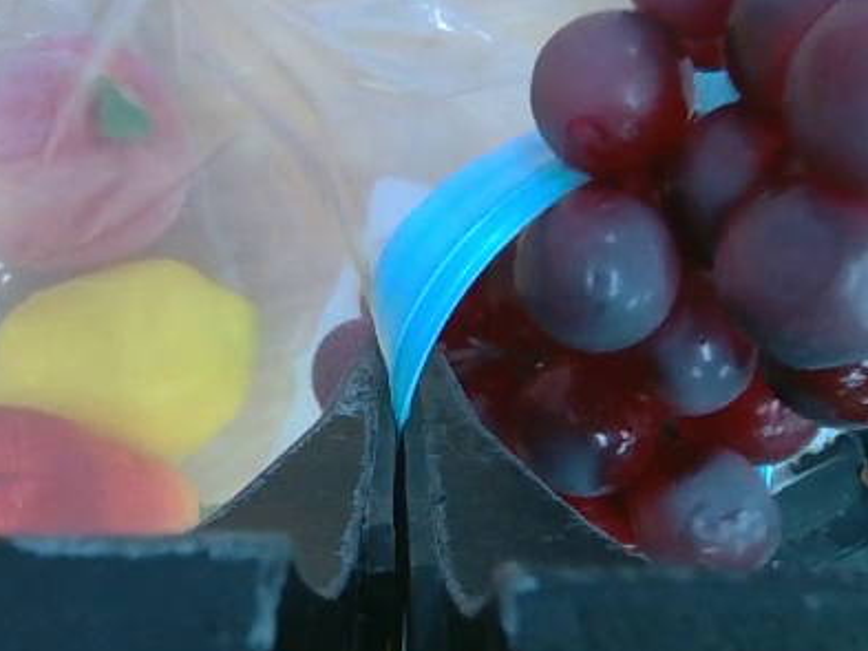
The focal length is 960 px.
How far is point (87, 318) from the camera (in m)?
0.316
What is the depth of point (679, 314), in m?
0.126
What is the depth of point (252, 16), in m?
0.356
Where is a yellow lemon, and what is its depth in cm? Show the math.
Position in the image: (122, 347)
Edges: (6, 314), (250, 380)
Span in the image = sqrt((250 - 6)^2 + (380 - 314)^2) = 253 px
Real span ≈ 8.3 cm
Depth = focal length * real span / span in the image = 960 * 8.3 / 253 = 31.5 cm
